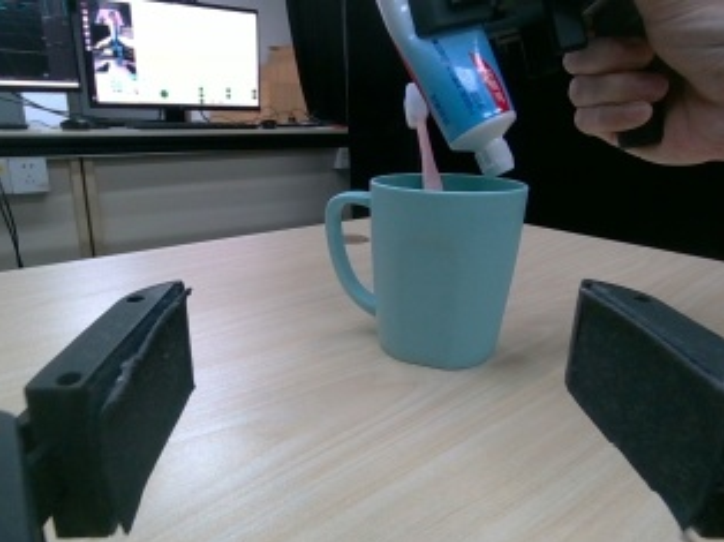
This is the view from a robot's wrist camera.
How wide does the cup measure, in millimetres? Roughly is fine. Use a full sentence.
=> The cup has a width of 108 mm.
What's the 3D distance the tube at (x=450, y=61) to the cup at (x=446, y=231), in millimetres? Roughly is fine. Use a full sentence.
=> The actual distance between the tube at (x=450, y=61) and the cup at (x=446, y=231) is close to 91 mm.
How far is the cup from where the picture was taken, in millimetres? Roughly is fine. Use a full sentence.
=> The distance between the lens and the cup is 251 mm.
